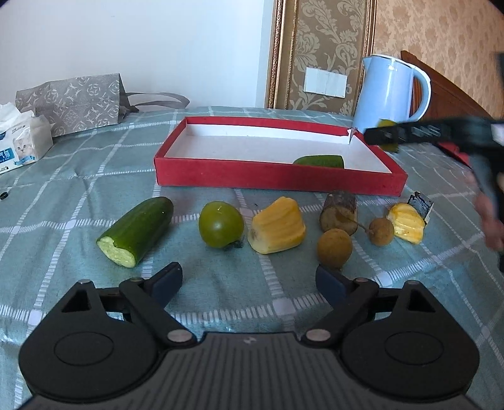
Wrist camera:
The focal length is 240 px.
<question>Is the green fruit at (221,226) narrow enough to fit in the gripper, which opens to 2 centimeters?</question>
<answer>Nope</answer>
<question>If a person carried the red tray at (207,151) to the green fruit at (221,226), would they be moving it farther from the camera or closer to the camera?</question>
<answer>Closer</answer>
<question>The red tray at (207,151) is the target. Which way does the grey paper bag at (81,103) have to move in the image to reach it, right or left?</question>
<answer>Right</answer>
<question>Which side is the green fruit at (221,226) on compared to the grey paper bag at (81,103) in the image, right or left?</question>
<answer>Right</answer>
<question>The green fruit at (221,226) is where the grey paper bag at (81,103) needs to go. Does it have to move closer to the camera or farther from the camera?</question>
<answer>Closer</answer>
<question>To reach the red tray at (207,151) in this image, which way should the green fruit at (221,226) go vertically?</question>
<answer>Up</answer>
